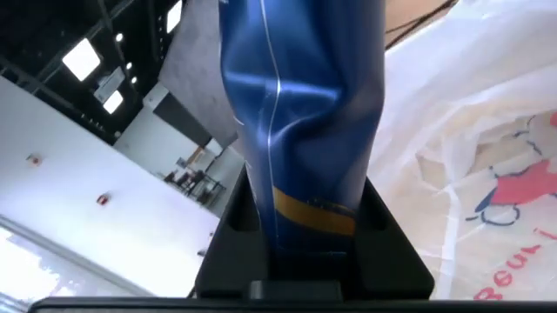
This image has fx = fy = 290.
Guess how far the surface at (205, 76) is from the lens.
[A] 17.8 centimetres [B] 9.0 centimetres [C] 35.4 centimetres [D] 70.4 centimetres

D

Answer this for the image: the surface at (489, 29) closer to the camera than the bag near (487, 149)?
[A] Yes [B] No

A

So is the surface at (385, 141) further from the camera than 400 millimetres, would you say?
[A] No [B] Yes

A

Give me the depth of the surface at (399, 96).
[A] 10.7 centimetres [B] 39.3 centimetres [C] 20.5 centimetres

C

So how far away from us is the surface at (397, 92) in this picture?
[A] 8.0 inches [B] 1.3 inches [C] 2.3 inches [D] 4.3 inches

A

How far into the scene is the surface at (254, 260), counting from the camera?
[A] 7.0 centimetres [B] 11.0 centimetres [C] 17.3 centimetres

A

